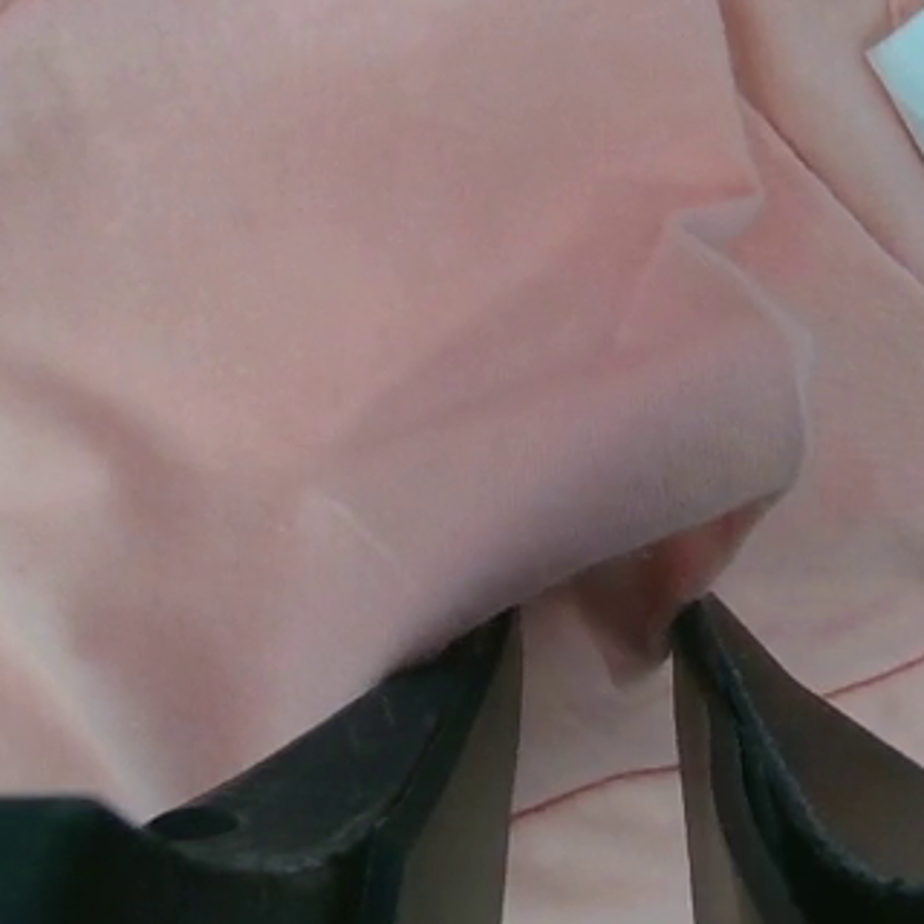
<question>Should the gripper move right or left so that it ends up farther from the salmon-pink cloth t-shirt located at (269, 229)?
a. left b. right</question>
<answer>b</answer>
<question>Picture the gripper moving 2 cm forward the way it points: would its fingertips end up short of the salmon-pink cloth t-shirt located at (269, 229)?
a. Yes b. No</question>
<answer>a</answer>
